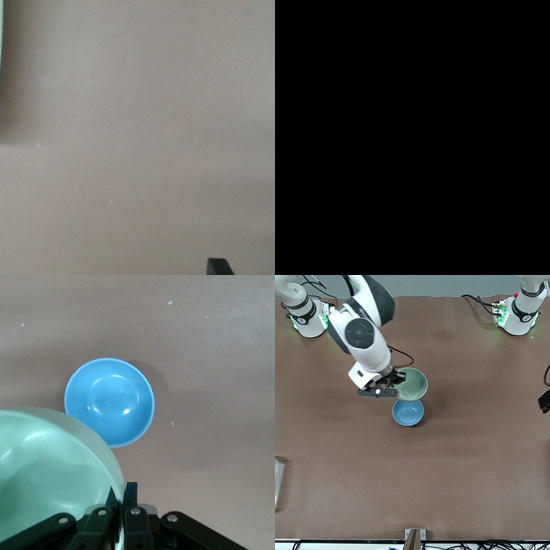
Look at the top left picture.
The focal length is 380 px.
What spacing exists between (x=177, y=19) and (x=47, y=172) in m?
0.295

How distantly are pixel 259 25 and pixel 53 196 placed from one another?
38.8 centimetres

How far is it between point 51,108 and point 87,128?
0.061m

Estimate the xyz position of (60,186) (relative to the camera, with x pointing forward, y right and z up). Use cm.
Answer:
(56.3, -11.8, -7.5)

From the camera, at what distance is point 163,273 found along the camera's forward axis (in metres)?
0.569

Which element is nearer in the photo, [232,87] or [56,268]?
[232,87]

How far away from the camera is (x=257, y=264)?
22.07 inches

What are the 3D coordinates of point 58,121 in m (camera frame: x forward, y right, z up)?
(0.554, -0.118, 0.024)

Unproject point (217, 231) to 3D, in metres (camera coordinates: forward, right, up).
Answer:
(0.559, 0.118, -0.139)

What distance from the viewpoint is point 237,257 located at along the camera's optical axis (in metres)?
0.561

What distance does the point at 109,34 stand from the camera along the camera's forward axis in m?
0.539

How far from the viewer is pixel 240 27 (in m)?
0.529

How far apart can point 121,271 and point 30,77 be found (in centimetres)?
32.5

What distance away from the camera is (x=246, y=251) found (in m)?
0.559

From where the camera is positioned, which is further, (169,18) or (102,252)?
(102,252)

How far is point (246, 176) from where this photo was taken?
1.800ft

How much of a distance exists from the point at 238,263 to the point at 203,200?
111 millimetres

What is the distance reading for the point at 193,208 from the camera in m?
0.557

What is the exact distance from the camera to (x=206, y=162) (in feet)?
1.802

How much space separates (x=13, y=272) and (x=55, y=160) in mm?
195
